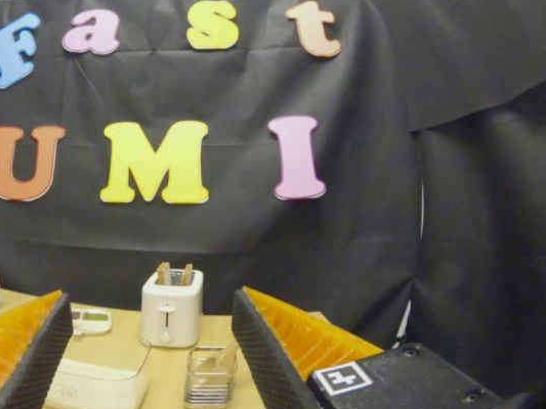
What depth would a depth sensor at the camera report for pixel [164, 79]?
103.0 cm
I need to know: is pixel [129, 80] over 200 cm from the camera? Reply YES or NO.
NO
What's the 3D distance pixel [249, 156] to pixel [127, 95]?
48.9 cm
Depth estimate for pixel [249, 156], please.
104.8 cm
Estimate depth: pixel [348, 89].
110.6 cm
